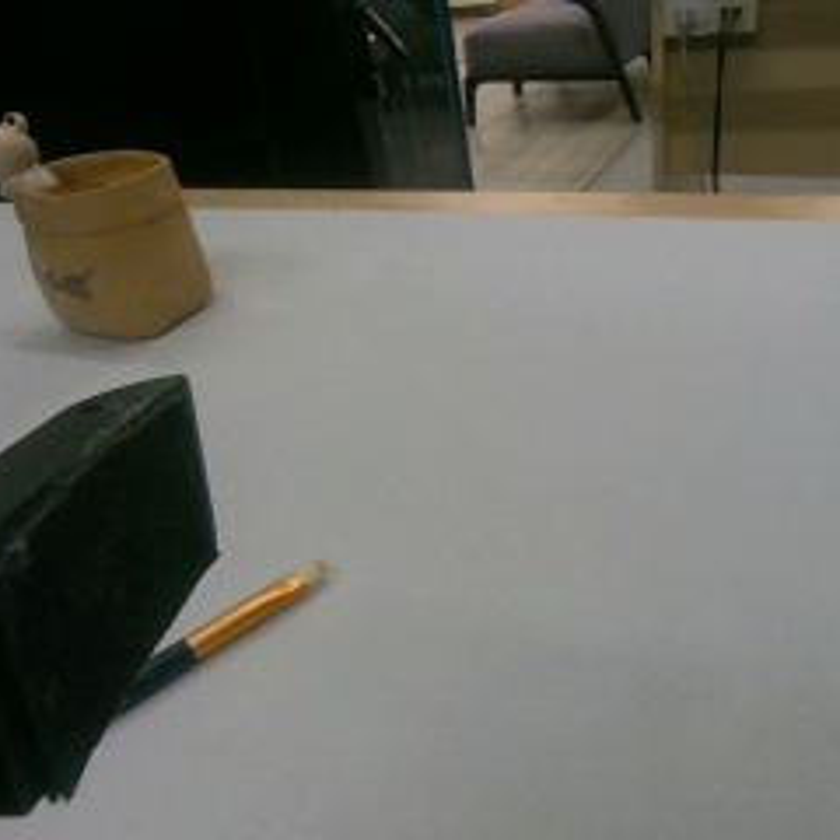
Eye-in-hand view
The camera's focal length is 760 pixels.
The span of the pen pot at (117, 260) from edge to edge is 7.8 centimetres.
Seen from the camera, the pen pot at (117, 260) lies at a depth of 36.1 centimetres.
